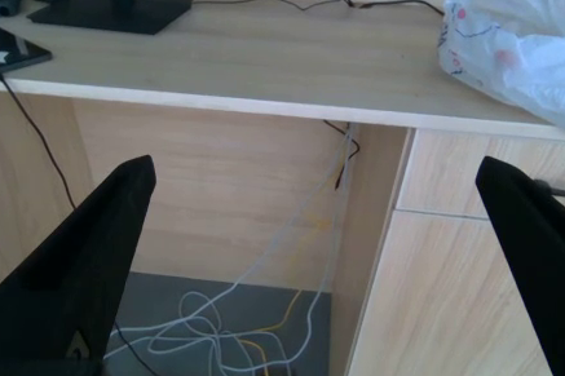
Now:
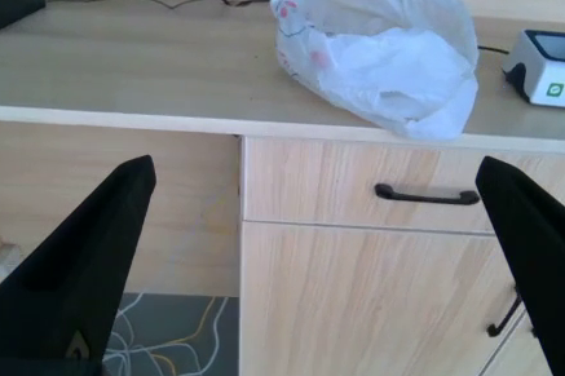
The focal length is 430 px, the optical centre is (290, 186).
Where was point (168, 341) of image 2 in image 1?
[254, 329]
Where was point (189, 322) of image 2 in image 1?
[276, 312]
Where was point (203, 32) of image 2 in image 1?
[343, 33]
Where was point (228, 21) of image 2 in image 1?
[355, 22]
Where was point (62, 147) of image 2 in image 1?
[174, 139]
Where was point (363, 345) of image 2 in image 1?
[483, 340]
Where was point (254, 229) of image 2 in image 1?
[403, 218]
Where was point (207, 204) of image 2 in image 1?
[302, 199]
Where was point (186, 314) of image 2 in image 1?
[271, 305]
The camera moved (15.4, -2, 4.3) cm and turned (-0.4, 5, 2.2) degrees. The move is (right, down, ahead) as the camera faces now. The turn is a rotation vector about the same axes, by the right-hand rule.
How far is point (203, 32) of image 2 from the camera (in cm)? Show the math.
Match in image 1: (343, 33)
Lens distortion: small
Corrected for the turn = (343, 33) rotated by (0.4, -5, -2.2) degrees = (299, 29)
Parallax in x = 299 - 203 = 96 px
Pixels from centre = 299 - 290 = 9 px
Depth = (focal length * move right - pixels from centre * move ahead) / parallax = (430 * 15.4 - 9 * 4.3) / 96 = (6622 - 38.7) / 96 = 6583.3 / 96 = 68.6 cm
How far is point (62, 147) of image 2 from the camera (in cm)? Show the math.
Match in image 1: (174, 139)
Lens distortion: small
Corrected for the turn = (174, 139) rotated by (0.4, -5, -2.2) degrees = (131, 140)
Parallax in x = 131 - 62 = 69 px
Pixels from centre = 131 - 290 = -159 px
Depth = (focal length * move right - pixels from centre * move ahead) / parallax = (430 * 15.4 - (-159) * 4.3) / 69 = (6622 - (-683.7)) / 69 = 7305.7 / 69 = 105.9 cm
